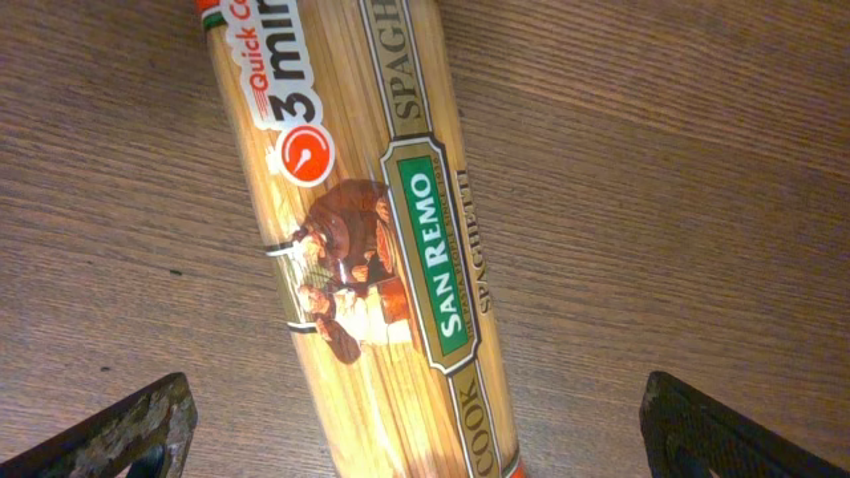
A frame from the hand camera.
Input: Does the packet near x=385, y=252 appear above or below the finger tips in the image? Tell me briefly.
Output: The packet near x=385, y=252 appears above the finger tips in the image.
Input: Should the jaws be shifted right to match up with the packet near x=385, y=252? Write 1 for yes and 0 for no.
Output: 0
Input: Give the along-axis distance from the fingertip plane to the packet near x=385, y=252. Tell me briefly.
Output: The packet near x=385, y=252: 51 mm.
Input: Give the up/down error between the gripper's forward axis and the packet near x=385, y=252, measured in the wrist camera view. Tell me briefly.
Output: Go 10 mm up.
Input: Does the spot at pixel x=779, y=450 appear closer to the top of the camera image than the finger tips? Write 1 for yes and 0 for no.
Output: 0.
